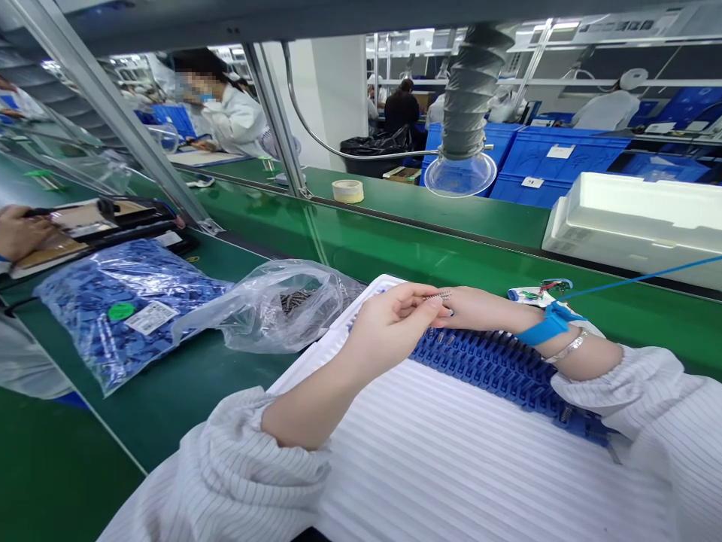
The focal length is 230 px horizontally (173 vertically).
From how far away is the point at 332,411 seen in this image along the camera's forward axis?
18.1 centimetres

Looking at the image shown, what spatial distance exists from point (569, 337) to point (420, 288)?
14.6cm

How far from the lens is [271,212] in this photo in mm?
1824

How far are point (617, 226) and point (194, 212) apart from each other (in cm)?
95.4

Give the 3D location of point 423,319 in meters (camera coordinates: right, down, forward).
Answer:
(0.051, 0.052, 0.184)

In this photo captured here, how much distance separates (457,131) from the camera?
1.382 ft

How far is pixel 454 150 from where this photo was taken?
47.6cm

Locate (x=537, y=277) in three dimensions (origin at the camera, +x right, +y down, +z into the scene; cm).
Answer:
(52.5, 2.7, 64.6)

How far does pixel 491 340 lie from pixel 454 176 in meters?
0.52

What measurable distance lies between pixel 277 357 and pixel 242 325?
8.1cm

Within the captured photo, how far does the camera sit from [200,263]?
2.147ft

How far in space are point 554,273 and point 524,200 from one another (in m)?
1.28

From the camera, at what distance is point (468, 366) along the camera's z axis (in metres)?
0.28

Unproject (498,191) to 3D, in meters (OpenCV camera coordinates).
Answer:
(0.983, -0.753, 1.588)

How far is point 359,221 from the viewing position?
0.90 metres

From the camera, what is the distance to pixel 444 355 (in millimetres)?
295

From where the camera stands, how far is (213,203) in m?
1.11
